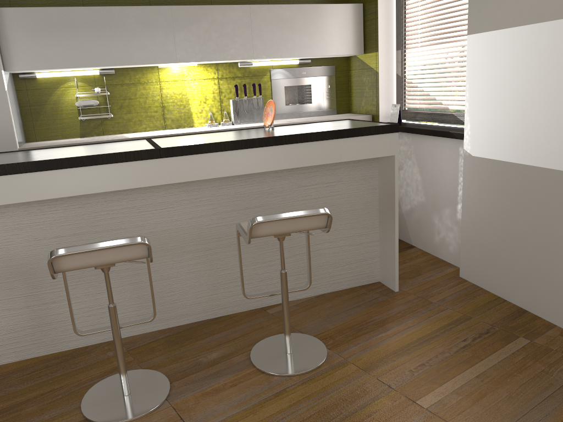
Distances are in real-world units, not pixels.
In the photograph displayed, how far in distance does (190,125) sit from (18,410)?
273 centimetres

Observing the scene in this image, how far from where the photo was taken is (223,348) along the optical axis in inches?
108

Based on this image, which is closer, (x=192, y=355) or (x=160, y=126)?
(x=192, y=355)

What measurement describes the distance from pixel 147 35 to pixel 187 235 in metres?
1.80

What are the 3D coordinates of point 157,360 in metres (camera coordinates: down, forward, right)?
(0.82, 2.67, -0.68)

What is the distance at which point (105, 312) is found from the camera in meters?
2.87

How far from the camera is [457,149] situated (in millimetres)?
3498

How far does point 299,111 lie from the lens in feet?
15.4

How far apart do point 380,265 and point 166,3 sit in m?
2.78

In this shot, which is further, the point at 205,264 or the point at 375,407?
the point at 205,264

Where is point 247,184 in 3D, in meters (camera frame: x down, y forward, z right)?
(-0.16, 3.00, -0.21)

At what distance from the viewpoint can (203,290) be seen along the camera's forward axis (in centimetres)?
306

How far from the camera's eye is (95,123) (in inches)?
162

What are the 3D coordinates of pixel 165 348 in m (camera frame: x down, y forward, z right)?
(0.79, 2.79, -0.67)

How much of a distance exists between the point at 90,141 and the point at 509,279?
3.11 metres

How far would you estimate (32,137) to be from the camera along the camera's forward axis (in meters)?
3.97

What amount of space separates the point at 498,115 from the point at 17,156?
2.77 m

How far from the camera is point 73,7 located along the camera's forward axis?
358 centimetres

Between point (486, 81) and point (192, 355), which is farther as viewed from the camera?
point (486, 81)

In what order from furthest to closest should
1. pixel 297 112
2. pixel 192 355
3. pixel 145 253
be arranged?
pixel 297 112, pixel 192 355, pixel 145 253

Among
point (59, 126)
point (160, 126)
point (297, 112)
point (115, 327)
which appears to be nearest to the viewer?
point (115, 327)

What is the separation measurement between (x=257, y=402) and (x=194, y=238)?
1.09 metres

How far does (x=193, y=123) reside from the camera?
4.40m
